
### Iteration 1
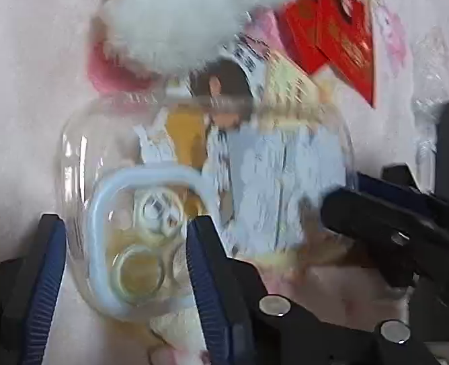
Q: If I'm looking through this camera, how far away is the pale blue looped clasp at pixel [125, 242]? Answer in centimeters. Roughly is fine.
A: Approx. 13 centimetres
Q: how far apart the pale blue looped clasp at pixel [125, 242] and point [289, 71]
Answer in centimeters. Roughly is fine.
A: Approx. 13 centimetres
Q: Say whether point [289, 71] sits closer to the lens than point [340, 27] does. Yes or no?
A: Yes
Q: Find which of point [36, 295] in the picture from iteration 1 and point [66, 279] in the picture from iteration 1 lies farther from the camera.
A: Point [66, 279] in the picture from iteration 1

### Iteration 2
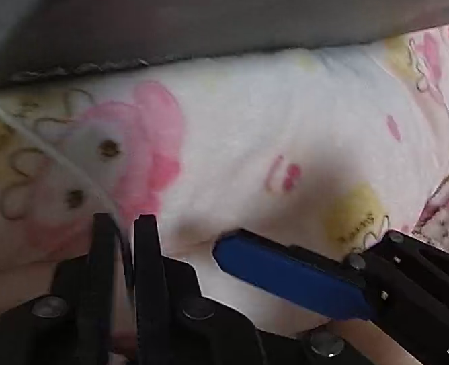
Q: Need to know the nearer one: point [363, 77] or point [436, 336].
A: Point [436, 336]
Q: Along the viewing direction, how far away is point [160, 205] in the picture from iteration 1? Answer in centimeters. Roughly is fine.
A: Approx. 14 centimetres

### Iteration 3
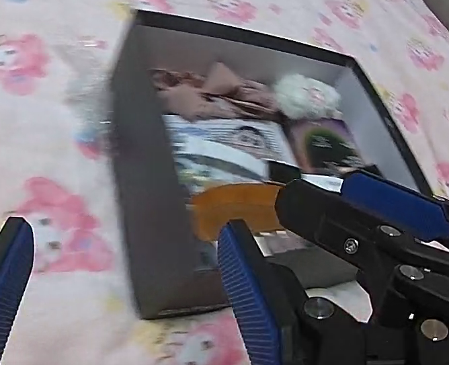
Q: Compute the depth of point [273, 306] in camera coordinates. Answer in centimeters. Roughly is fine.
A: Approx. 9 centimetres
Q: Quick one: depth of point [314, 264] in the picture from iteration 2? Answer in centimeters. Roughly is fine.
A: Approx. 13 centimetres
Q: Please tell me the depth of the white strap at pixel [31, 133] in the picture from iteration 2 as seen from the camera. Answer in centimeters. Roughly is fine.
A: Approx. 13 centimetres
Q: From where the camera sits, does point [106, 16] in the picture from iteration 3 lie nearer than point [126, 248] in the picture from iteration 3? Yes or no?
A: No
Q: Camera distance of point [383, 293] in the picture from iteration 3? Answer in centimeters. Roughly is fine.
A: Approx. 10 centimetres
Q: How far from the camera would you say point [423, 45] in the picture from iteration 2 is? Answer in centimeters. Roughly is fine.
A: Approx. 33 centimetres
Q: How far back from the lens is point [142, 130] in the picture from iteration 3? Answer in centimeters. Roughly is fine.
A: Approx. 31 centimetres
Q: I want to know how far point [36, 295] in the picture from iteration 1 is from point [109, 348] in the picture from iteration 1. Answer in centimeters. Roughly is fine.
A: Approx. 6 centimetres
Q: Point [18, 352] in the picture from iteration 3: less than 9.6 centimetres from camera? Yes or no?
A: No
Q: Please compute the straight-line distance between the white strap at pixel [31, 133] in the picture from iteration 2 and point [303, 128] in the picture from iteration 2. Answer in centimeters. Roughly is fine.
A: Approx. 14 centimetres
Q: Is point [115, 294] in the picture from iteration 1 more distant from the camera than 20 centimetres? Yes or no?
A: No
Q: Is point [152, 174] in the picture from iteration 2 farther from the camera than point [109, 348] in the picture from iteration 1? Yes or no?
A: Yes
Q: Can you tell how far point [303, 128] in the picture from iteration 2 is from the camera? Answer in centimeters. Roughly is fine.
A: Approx. 22 centimetres
